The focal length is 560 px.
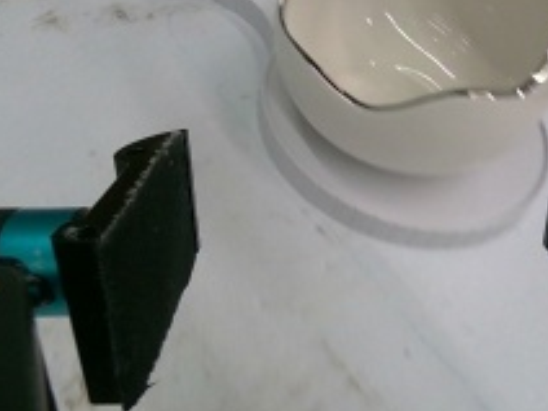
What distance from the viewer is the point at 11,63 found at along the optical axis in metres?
0.305

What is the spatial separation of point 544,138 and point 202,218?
0.659 ft

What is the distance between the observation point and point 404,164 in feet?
0.808

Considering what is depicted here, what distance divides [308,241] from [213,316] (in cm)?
5.8

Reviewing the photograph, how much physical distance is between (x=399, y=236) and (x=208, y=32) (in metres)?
0.174

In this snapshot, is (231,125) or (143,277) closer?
(143,277)

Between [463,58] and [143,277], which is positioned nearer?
[143,277]

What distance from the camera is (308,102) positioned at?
0.249 meters

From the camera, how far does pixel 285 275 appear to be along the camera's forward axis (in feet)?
0.826

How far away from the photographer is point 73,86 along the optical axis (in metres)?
0.301

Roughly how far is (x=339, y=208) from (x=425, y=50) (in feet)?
0.360

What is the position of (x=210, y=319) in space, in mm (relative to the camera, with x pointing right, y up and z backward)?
(-25, -47, -235)

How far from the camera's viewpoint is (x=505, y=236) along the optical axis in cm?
28.2

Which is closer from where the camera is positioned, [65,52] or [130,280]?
[130,280]

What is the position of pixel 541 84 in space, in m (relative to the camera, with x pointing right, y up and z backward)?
(0.105, 0.048, -0.210)

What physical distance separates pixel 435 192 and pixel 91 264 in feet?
0.741

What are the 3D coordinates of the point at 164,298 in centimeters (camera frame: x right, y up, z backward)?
(-1.8, -1.6, -9.6)

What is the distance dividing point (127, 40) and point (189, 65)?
1.55 inches

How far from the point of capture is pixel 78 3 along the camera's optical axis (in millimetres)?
342

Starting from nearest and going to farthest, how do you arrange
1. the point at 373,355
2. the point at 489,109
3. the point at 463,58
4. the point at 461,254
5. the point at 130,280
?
the point at 130,280 < the point at 489,109 < the point at 373,355 < the point at 461,254 < the point at 463,58

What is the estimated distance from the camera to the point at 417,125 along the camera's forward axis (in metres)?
0.219

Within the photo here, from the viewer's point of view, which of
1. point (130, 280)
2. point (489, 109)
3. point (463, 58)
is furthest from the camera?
point (463, 58)

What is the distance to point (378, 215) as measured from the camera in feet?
0.862
